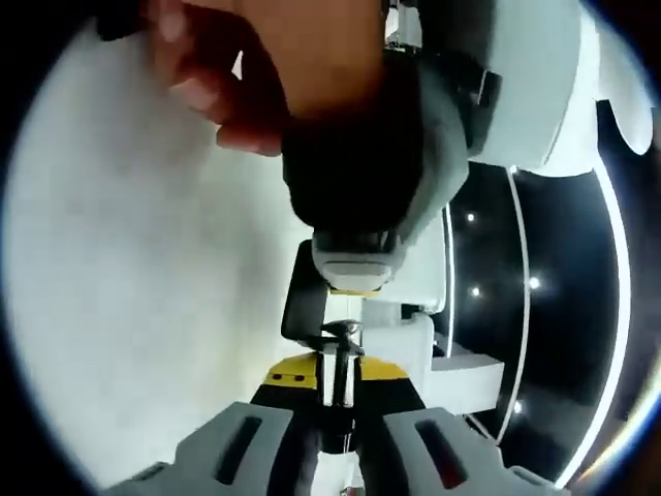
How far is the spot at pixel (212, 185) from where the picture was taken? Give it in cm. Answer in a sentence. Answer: I'd estimate 8.1 cm.
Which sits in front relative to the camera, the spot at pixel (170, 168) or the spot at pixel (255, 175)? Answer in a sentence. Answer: The spot at pixel (170, 168) is nearer.
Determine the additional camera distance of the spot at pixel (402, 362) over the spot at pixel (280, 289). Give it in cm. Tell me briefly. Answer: Around 47.8 cm, I think.
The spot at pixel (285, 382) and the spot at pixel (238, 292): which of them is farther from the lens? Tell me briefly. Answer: The spot at pixel (238, 292).
